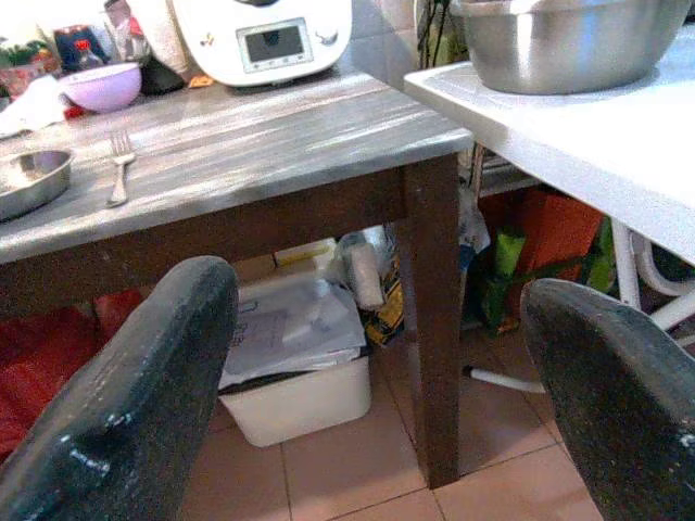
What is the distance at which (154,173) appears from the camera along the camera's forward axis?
479 millimetres

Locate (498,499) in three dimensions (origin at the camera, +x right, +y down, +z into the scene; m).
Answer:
(0.283, 0.462, 0.843)

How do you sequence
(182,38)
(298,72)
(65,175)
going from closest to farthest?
(65,175)
(298,72)
(182,38)

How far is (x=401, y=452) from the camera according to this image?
94.8cm

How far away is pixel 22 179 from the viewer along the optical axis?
500mm

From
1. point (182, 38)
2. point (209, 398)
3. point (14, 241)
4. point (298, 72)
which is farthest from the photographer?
point (182, 38)

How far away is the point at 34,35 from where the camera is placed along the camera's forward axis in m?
0.827

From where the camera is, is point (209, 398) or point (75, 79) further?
point (75, 79)

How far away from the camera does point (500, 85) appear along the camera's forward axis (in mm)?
554

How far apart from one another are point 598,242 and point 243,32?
846 millimetres

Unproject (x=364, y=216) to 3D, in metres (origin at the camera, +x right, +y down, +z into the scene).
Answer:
(0.014, -0.049, 0.496)

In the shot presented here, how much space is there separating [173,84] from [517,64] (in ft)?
2.167

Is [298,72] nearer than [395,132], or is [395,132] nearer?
[395,132]

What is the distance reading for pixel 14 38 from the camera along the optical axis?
79.7 centimetres

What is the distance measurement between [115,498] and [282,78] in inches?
29.80

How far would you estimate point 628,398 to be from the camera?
66mm

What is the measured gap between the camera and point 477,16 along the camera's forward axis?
0.515 metres

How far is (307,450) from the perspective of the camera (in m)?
0.983

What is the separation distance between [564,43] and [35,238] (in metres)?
0.558

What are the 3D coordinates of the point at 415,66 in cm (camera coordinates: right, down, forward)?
(15.8, -47.9, 109.0)

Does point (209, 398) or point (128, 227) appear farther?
point (128, 227)

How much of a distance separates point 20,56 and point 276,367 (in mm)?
728

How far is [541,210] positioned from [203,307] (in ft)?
3.139
